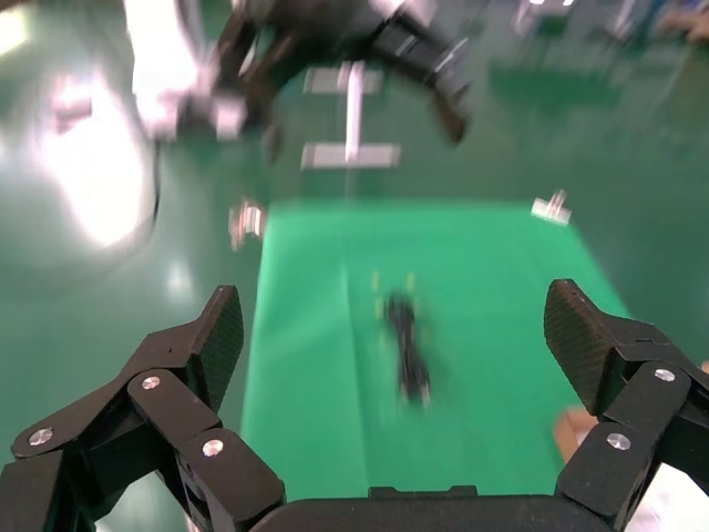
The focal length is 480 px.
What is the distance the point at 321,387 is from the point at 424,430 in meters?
0.141

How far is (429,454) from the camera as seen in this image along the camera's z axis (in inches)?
22.06

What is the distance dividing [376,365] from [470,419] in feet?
0.455

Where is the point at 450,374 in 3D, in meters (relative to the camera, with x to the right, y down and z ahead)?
(0.128, 0.144, 0.642)

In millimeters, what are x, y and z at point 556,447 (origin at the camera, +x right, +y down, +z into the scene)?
(243, 217, 570)

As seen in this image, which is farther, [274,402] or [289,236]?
[289,236]

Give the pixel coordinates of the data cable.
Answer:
(408, 355)

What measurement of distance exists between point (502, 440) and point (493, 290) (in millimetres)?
252

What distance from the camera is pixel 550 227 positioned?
2.895 ft

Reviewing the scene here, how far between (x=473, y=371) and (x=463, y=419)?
0.074 metres

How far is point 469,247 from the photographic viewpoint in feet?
2.721

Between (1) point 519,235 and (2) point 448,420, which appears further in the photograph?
(1) point 519,235

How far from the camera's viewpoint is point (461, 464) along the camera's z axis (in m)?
0.553

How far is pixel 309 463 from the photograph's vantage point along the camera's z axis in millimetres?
552

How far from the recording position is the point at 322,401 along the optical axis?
0.609 meters

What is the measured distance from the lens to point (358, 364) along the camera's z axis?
650 millimetres

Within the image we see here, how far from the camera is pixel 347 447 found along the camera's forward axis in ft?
1.861

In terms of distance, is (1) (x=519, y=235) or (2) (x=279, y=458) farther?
(1) (x=519, y=235)
